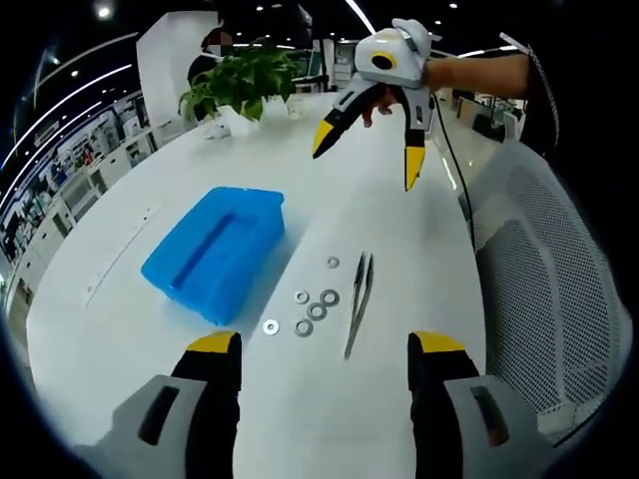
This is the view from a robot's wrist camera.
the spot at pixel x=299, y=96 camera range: 131 cm.
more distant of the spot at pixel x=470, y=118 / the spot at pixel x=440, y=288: The spot at pixel x=470, y=118.
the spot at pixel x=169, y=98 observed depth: 171 cm.
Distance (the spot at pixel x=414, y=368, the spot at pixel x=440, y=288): 16 cm.
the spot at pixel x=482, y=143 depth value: 270 cm.
